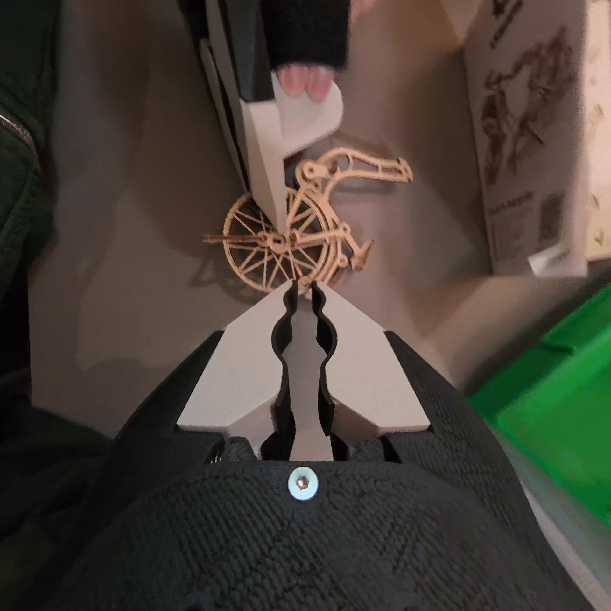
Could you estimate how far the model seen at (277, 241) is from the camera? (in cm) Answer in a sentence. The model seen at (277, 241) sits 16.4 centimeters from the camera.
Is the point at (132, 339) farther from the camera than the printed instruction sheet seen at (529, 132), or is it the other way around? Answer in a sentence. Comparing how far the point at (132, 339) and the printed instruction sheet seen at (529, 132) are from the camera, the farther is the point at (132, 339).
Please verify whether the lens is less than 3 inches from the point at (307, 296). no
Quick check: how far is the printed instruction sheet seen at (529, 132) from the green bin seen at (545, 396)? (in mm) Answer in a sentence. The vector from the printed instruction sheet seen at (529, 132) to the green bin seen at (545, 396) has a length of 141 millimeters.
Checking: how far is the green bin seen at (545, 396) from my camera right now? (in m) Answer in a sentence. From the viewpoint of this photo, the green bin seen at (545, 396) is 0.141 meters away.
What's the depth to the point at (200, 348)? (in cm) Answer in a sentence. The point at (200, 348) has a depth from the camera of 8.9 centimeters.
